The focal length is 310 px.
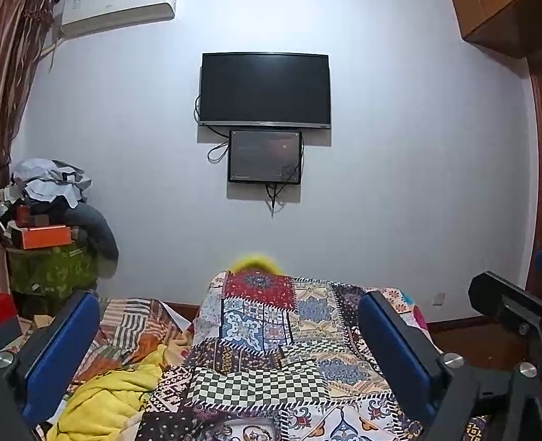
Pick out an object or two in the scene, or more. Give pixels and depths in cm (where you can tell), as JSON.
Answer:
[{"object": "TV", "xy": [265, 89], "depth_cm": 160.8}, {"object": "bed", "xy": [253, 364]}]

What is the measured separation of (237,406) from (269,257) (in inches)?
51.93

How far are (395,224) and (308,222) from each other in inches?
21.57

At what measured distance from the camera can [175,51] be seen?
1.63m

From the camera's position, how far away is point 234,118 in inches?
63.98

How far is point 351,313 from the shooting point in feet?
3.21

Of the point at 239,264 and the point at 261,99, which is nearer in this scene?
the point at 261,99

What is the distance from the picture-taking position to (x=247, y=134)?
1.63 metres

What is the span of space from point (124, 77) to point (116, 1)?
21.50 inches

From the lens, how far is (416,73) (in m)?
1.67

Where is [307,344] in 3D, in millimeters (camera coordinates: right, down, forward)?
(108, 342, 810)

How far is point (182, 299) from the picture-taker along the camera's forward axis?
181.9 centimetres

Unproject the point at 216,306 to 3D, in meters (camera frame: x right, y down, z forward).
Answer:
(-0.161, 0.265, 0.915)

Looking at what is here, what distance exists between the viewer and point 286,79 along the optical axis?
160.3 cm

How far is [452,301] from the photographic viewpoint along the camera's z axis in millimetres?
1865

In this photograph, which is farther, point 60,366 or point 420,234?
point 420,234

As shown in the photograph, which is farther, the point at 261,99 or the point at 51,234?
the point at 261,99

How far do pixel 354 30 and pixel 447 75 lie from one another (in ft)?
2.31
